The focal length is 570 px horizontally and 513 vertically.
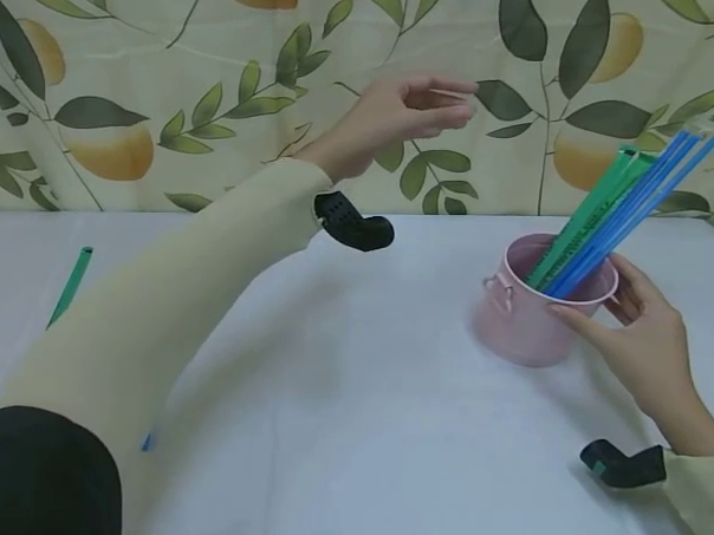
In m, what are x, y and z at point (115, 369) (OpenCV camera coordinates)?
(-0.135, 0.064, 0.307)

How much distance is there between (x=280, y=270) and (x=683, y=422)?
0.377 meters

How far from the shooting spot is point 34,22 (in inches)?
18.77

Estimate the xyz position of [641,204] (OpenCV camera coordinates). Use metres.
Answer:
(0.242, -0.063, 0.532)

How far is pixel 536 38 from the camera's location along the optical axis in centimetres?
55.2

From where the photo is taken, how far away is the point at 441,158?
665 millimetres

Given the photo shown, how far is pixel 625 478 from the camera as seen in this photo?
18.80 inches

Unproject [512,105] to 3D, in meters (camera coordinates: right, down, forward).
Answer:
(0.161, -0.190, 0.611)

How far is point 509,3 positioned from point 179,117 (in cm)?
34.5

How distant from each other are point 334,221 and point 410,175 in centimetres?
30.3

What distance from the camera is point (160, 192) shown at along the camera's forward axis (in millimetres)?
667

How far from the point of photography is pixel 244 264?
1.128ft

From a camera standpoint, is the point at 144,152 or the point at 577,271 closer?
the point at 577,271

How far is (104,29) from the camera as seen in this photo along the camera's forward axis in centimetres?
48.8

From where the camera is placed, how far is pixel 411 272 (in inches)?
26.21

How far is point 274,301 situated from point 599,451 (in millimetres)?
313

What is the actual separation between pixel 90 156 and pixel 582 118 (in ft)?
1.801

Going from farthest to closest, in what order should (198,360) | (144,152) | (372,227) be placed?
(144,152) → (198,360) → (372,227)

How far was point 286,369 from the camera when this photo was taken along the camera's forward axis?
542 mm

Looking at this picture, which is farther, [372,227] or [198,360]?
[198,360]

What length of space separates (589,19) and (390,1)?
0.191 meters

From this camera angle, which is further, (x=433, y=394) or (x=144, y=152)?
(x=144, y=152)

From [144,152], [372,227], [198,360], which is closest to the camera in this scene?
[372,227]
